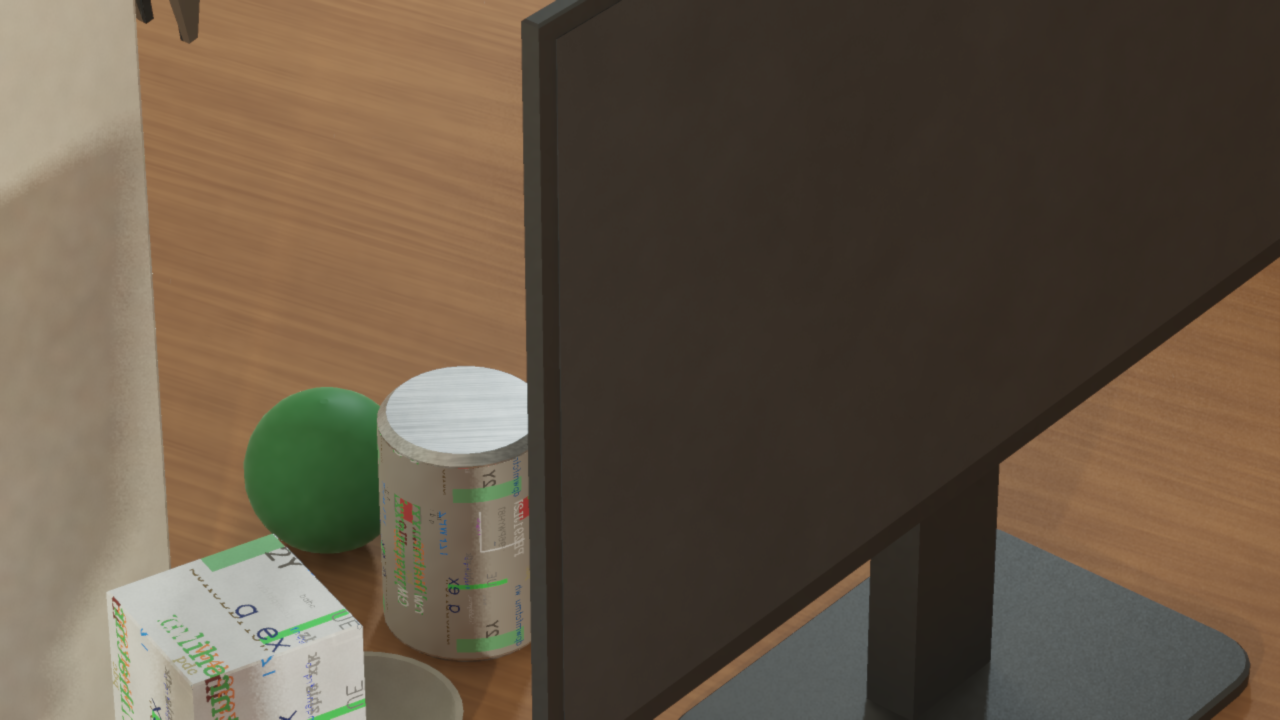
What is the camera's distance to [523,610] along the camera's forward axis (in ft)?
7.328

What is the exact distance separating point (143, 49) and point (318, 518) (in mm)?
485

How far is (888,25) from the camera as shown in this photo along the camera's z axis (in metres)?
1.955

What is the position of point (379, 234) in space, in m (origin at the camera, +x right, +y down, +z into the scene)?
(-0.127, -0.061, 2.530)

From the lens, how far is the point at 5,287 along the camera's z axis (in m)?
1.975

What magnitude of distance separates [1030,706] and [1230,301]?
35.0cm

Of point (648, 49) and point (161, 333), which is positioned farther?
point (161, 333)

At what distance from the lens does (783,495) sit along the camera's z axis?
2.020 metres

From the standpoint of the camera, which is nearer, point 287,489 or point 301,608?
point 301,608

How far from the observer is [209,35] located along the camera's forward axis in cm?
269.0

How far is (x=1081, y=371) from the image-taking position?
2.174 m

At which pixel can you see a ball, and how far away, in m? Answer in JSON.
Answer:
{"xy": [317, 470], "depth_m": 2.261}

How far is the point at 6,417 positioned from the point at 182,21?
378 millimetres

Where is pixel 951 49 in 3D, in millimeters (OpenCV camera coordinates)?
(120, -120, 1997)

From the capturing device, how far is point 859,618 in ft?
7.387

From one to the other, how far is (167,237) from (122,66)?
512mm

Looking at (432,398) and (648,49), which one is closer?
(648,49)

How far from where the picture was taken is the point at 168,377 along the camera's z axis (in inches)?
95.51
